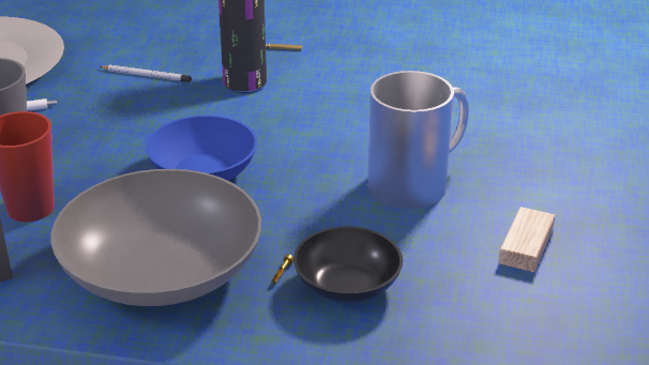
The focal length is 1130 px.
estimated depth of the cup at column 21, row 163: 42.7 inches.
depth of the pen at column 148, row 73: 54.4 inches.
the pen at column 148, row 73 distance from the cup at column 21, row 163: 12.9 inches.
distance camera to the bowl at column 348, row 263: 42.1 inches.
the point at column 468, row 298 camera distance: 40.7 inches.
depth of the point at column 386, row 151: 44.3 inches.
viewer distance to the point at column 533, row 137: 49.9 inches.
dist the point at column 533, row 137 to the bowl at column 348, row 263: 12.4 inches.
